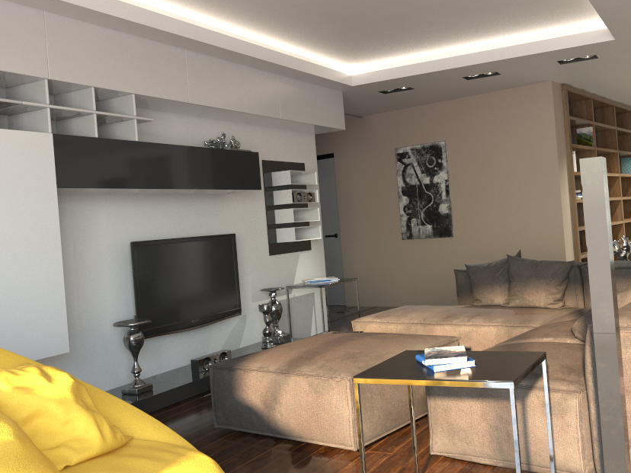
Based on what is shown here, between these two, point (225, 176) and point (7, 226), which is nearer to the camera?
point (7, 226)

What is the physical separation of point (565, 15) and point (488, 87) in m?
1.95

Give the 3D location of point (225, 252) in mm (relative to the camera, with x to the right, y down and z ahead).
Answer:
(-734, 130, 5729)

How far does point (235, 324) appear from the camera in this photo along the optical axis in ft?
19.7

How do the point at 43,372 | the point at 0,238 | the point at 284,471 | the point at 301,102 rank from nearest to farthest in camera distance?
the point at 43,372
the point at 284,471
the point at 0,238
the point at 301,102

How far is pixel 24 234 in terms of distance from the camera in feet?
13.1

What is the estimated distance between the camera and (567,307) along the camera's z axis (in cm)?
455

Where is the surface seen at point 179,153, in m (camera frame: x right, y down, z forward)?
(-0.96, -0.60, 5.01)

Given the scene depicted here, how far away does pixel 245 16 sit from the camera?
4.99 meters

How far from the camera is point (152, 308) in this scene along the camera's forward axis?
5.06 meters

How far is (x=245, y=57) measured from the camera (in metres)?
5.44

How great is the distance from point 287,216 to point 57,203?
2.60 meters

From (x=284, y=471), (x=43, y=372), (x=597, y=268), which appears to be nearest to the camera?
(x=597, y=268)

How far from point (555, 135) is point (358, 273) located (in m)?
3.24

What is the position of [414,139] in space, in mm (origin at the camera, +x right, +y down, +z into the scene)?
(1226, -1207, 8253)

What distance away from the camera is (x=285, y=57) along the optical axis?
581 cm

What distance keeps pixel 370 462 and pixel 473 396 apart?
2.00 ft

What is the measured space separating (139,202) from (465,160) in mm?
4059

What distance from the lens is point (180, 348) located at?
5445mm

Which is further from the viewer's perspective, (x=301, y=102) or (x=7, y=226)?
(x=301, y=102)

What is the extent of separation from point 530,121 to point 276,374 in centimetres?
486

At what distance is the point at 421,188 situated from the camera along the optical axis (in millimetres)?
8196

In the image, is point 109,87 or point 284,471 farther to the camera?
point 109,87
